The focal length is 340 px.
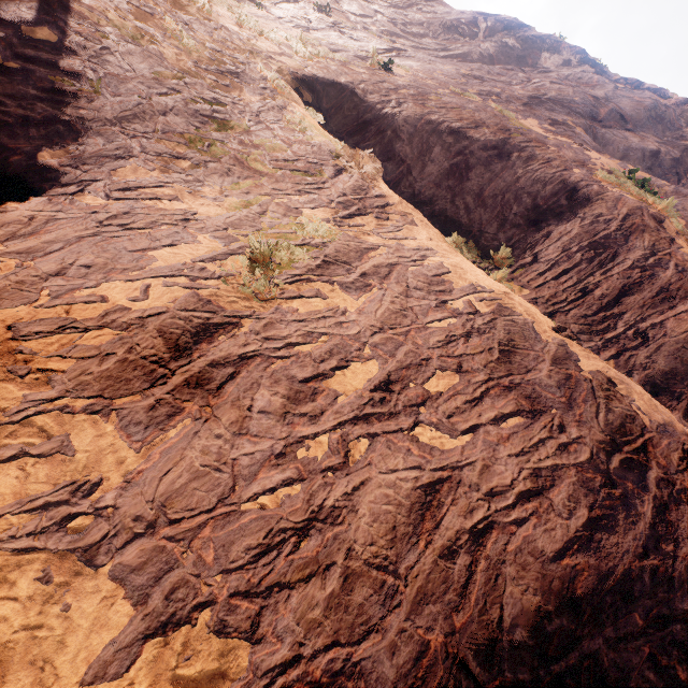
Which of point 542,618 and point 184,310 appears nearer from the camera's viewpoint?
point 542,618

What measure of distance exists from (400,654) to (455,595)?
0.66 meters

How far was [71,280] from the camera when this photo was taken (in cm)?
412

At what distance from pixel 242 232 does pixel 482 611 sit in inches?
227

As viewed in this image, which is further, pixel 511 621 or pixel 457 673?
pixel 511 621

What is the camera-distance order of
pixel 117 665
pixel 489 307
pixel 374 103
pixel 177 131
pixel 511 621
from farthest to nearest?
1. pixel 374 103
2. pixel 177 131
3. pixel 489 307
4. pixel 511 621
5. pixel 117 665

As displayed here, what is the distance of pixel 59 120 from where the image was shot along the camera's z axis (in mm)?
5766

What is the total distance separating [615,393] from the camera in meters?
4.61

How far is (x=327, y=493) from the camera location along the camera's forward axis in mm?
3309

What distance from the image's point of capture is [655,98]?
22781 millimetres

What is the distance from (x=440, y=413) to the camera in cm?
412

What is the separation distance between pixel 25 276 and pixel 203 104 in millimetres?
5688

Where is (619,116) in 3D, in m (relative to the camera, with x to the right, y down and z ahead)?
(16.03, -13.22, 20.00)

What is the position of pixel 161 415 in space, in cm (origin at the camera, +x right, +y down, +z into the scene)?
(-179, 70, 338)

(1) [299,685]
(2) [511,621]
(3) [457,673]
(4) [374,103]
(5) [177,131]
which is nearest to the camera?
(1) [299,685]

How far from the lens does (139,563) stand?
105 inches

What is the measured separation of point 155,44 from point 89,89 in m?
2.44

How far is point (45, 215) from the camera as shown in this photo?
500 cm

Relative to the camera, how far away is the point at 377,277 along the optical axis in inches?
227

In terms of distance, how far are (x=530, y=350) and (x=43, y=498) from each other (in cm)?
569

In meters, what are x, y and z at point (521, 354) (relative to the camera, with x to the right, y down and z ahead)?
(2.56, 0.15, 4.96)

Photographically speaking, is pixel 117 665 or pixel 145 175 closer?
pixel 117 665

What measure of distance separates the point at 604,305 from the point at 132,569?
9.65 metres
